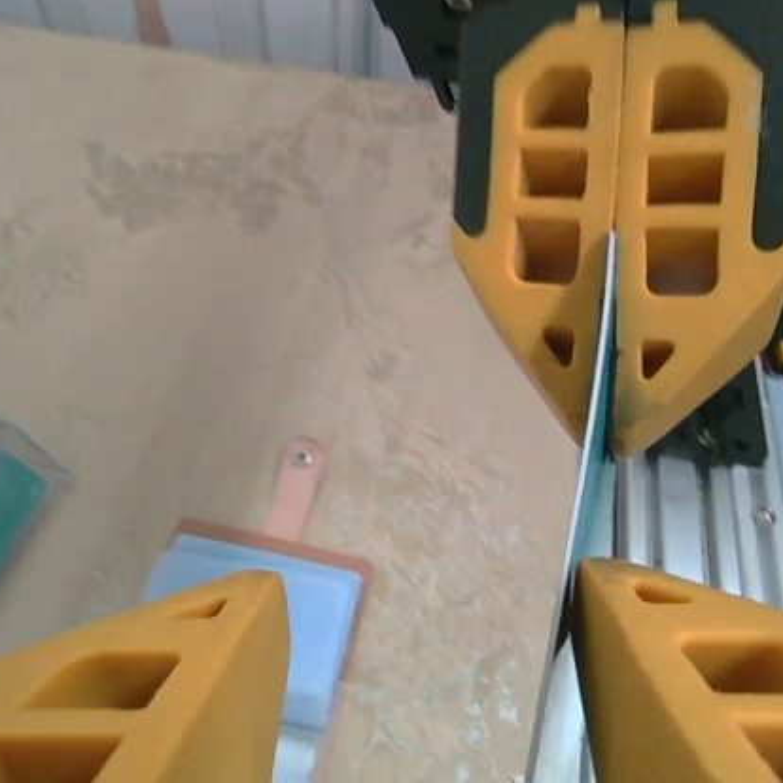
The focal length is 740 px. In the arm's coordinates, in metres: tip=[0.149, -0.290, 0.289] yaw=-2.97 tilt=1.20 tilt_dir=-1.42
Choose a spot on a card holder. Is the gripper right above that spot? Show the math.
Card holder: pixel (318, 640)
Going straight down, the gripper lands: below the image
Error right in the image ~ -0.034 m
Error up in the image ~ 0.084 m
Image right, in the arm's axes = (cos(yaw), sin(yaw)) = (cos(-2.97), sin(-2.97)) = (-0.985, -0.171)
Image up, in the arm's axes = (-sin(yaw), cos(yaw)) = (0.171, -0.985)
Move = error right * image right + error up * image up = -0.034 * (-0.985, -0.171) + 0.084 * (0.171, -0.985) = (0.048, -0.077) m
New position = tip + move = (0.149, -0.290) + (0.048, -0.077) = (0.197, -0.367) m
Distance to move = sqrt(0.048**2 + (-0.077)**2) = 0.091 m
Lined up (within 0.02 m)? 0.091 >= 0.02, so no
